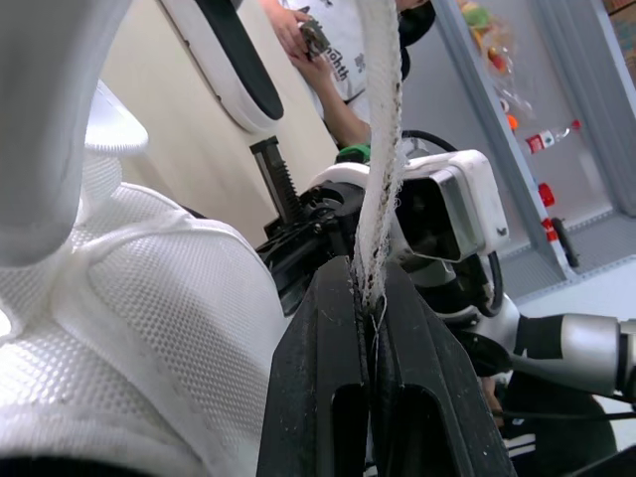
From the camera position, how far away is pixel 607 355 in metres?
0.305

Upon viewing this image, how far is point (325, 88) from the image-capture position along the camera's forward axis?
0.974 m

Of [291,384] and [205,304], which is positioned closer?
[291,384]

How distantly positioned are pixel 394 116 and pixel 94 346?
6.6 centimetres

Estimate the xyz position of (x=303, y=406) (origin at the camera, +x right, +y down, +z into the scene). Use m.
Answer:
(-0.002, 0.025, 0.058)

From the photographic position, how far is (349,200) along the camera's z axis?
199 mm

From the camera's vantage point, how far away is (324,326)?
0.068 m

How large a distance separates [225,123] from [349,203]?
0.527 feet

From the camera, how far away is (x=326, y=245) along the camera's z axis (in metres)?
0.185

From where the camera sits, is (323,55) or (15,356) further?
(323,55)

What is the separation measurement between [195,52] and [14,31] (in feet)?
0.837

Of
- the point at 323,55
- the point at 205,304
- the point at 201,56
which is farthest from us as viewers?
the point at 323,55

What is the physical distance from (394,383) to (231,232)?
0.090m

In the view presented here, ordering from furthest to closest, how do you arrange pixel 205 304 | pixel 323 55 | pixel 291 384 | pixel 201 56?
pixel 323 55
pixel 201 56
pixel 205 304
pixel 291 384

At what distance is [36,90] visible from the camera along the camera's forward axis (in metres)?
0.076

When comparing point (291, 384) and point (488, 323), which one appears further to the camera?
point (488, 323)

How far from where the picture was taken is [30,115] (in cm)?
7.6

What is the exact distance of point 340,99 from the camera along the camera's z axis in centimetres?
102.4

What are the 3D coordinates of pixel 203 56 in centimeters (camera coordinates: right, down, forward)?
(-9.1, -14.3, 30.1)

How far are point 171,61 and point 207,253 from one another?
0.713ft

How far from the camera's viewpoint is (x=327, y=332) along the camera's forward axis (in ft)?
0.219

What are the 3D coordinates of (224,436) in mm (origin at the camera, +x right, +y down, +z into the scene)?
(-20, 42, 82)

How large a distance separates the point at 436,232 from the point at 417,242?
20 mm
